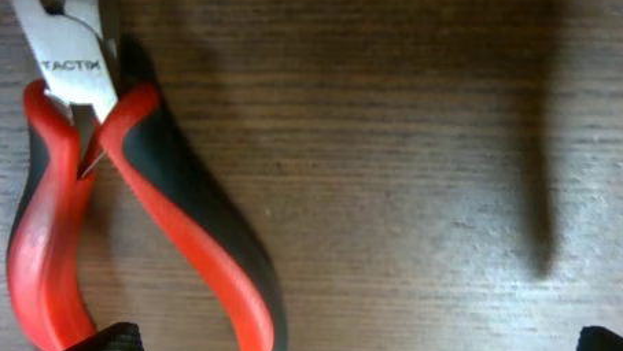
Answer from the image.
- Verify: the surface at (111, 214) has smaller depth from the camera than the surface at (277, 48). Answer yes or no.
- No.
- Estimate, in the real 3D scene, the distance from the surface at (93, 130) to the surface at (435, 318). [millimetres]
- Approx. 90 millimeters.
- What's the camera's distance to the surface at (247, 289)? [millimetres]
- Approx. 100 millimeters.
